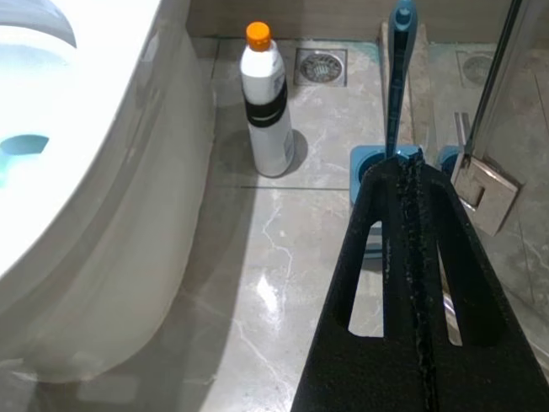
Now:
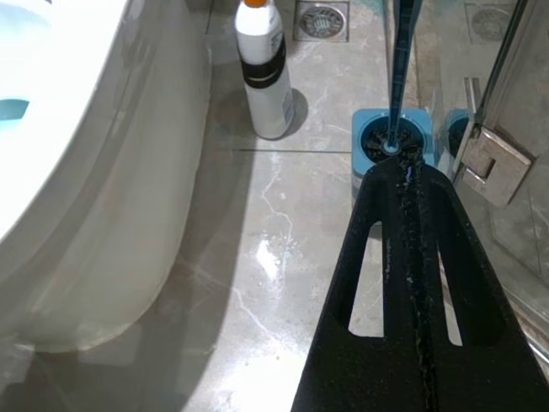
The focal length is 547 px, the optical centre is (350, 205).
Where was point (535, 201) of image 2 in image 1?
[527, 235]
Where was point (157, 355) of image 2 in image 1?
[158, 387]
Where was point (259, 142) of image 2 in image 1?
[261, 180]
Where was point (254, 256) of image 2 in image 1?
[255, 289]
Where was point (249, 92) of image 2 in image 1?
[252, 131]
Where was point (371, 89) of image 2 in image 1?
[368, 130]
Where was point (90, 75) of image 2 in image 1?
[109, 112]
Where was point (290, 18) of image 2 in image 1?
[291, 65]
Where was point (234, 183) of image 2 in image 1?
[237, 217]
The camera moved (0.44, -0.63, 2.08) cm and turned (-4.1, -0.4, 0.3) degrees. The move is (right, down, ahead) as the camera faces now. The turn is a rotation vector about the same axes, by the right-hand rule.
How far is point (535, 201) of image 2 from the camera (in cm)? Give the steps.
In image 1: (527, 235)
Lens distortion: small
Corrected for the turn = (527, 235) rotated by (4.1, 0.4, -0.3) degrees = (531, 195)
Disparity in y = 195 − 201 = -6 px, too small to triangulate
Estimated depth ≈ 48.0 cm
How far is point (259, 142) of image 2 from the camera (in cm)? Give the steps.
In image 1: (261, 180)
Lens distortion: small
Corrected for the turn = (261, 180) rotated by (4.1, 0.4, -0.3) degrees = (264, 141)
Disparity in x = 264 − 259 = 5 px, too small to triangulate
Estimated depth ≈ 77.8 cm
